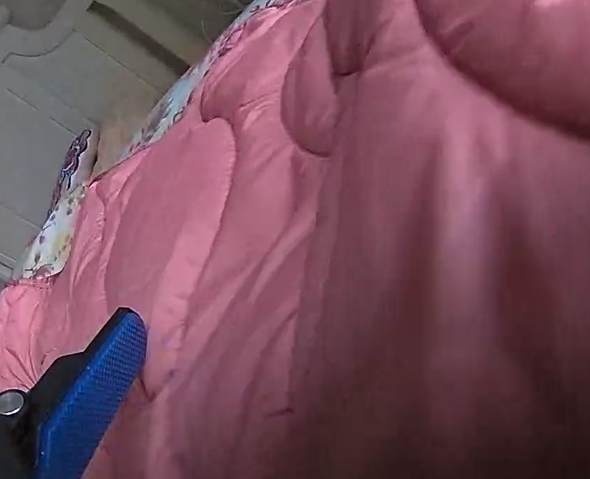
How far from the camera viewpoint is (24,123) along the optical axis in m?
1.237

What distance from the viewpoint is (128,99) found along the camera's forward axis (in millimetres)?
1207

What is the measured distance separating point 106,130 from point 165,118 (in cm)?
79.5

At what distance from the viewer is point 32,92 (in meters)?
1.159

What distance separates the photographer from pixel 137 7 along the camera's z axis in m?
1.009

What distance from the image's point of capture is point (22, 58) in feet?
3.494

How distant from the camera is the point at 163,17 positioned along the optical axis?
1.043 meters

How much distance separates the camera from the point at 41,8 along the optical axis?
3.249 feet

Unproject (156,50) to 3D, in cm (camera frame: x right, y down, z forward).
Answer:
(-41.1, -53.5, 112.4)

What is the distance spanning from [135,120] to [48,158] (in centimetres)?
49.3

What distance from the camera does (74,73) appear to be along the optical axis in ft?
3.729

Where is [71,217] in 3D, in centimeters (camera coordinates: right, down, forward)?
(-36.3, -2.7, 63.6)

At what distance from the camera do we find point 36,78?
112.7 centimetres

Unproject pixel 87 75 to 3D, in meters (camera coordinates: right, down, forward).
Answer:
(-0.645, -0.482, 1.148)
